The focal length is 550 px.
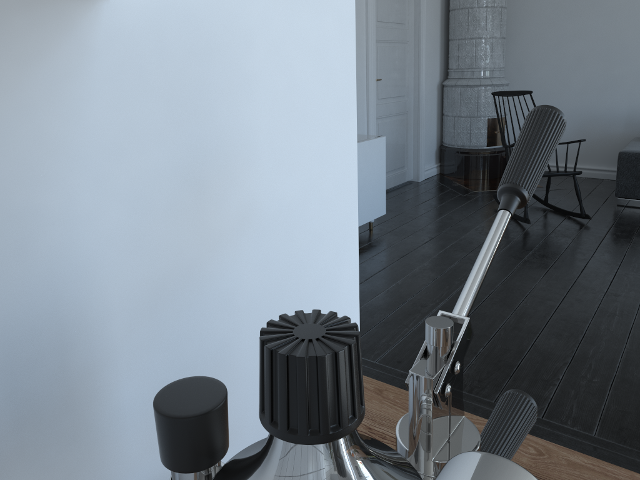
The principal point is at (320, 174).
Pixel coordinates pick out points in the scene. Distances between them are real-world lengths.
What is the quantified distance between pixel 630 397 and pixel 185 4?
233 centimetres

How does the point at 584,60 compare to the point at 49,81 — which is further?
the point at 584,60

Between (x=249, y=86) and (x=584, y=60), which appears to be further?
(x=584, y=60)

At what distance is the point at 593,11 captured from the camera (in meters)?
5.67

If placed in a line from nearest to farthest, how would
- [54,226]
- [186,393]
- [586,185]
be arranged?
[186,393] → [54,226] → [586,185]

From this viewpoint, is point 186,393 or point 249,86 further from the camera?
point 249,86

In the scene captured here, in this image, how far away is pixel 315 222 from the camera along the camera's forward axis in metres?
0.61

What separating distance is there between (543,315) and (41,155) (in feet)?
9.40

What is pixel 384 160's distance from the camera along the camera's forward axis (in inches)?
166

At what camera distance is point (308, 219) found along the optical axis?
0.60 metres

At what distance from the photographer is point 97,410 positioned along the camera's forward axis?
41 cm

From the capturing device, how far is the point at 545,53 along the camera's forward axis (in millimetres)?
6008

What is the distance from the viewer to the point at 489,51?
5830 millimetres

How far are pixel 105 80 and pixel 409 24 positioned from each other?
5.54 m

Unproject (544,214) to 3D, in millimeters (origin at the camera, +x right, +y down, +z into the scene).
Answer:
(1875, 336, 4594)

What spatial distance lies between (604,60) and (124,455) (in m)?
6.26

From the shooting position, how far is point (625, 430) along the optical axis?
1.92 metres

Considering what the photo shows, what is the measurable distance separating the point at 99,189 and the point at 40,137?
0.06 meters

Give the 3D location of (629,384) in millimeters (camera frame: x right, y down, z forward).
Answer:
(1228, 835, 2186)

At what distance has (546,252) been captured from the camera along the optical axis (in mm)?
3707

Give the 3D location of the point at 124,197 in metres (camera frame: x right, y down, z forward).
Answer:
(-0.15, 0.02, 0.41)

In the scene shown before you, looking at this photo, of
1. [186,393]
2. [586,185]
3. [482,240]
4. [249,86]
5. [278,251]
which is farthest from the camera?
[586,185]

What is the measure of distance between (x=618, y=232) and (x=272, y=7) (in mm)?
4257
